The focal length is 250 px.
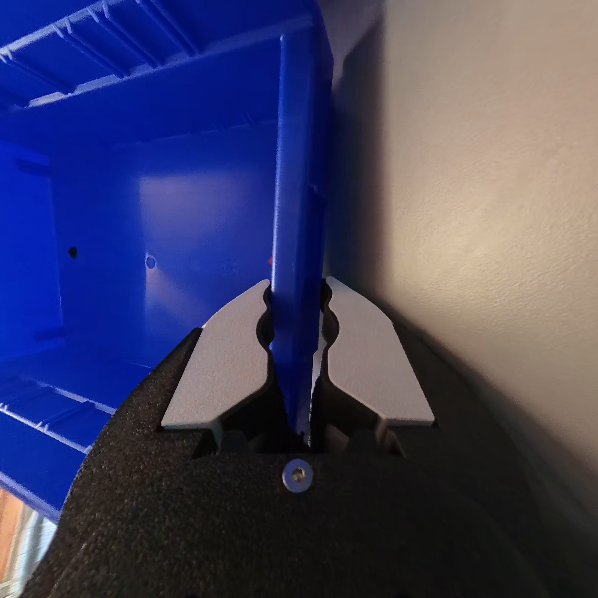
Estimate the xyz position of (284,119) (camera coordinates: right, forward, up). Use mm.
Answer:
(-6, 102, 72)

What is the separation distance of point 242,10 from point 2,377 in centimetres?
30.0

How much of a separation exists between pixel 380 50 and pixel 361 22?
0.81 inches

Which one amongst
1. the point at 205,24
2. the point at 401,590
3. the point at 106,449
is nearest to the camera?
the point at 401,590

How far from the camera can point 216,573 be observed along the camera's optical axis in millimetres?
39

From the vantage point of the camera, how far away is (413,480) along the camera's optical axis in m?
0.049

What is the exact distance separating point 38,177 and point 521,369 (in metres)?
0.369

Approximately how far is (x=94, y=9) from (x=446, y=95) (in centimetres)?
13.8

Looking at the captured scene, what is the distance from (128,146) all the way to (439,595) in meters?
0.278

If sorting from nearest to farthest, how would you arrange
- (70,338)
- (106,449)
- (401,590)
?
(401,590) → (106,449) → (70,338)

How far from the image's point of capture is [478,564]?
39 mm

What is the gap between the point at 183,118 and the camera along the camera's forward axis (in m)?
0.160

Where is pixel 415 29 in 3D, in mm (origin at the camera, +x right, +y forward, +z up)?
(38, 84, 89)

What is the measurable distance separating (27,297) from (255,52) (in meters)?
0.290

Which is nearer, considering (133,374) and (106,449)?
(106,449)

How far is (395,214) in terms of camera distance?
10.0 centimetres

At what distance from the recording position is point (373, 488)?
4.8 cm

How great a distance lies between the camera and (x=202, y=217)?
0.182 m

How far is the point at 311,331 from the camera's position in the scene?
0.127m

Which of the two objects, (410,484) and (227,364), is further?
(227,364)

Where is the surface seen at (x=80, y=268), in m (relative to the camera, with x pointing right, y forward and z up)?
(-0.211, 0.243, 0.029)

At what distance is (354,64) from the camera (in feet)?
0.368

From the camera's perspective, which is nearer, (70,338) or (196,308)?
(196,308)
